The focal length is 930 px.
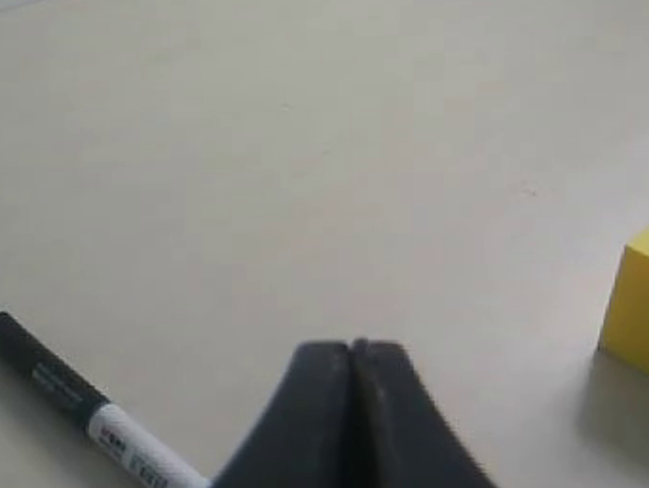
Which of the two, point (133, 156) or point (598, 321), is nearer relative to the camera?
point (598, 321)

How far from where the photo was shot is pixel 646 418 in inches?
15.86

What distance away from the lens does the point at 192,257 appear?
480 mm

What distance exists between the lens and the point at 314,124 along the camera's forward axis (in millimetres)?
600

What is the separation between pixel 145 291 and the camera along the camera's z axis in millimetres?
456

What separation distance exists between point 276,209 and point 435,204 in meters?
0.09

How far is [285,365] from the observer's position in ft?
1.38

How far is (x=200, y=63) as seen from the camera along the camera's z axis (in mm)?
665

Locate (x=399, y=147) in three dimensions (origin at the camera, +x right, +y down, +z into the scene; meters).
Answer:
(0.047, -0.060, 0.579)

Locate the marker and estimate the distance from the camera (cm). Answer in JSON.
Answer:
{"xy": [90, 405], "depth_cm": 37.9}

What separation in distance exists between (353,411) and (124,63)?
0.60 m

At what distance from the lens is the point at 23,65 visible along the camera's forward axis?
65.0 cm

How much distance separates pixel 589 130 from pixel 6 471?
0.41 meters

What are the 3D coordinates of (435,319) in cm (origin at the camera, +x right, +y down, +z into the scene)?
(5.3, 3.6, 44.8)

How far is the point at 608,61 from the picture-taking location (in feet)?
2.30

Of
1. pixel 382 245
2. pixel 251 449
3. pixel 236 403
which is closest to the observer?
pixel 251 449

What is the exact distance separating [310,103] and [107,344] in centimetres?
25.4

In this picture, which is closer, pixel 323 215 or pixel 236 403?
pixel 236 403
